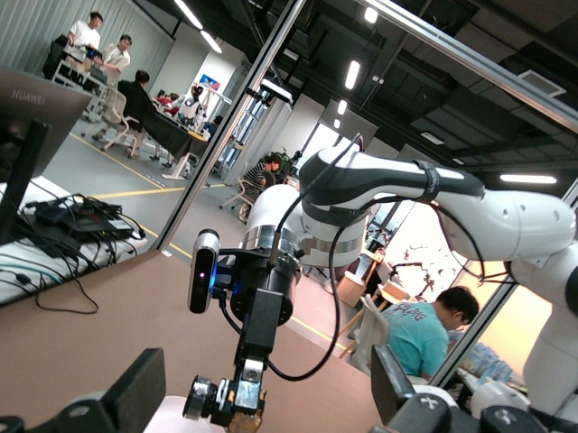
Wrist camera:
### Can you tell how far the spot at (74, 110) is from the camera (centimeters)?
110.4 centimeters

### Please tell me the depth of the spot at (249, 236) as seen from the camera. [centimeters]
54.7 centimeters

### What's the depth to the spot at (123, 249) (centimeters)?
125.9 centimeters

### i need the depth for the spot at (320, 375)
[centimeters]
119.7 centimeters

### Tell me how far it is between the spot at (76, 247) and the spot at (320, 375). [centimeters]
89.3 centimeters

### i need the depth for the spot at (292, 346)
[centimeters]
128.8 centimeters

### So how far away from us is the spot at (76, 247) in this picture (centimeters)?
106.9 centimeters

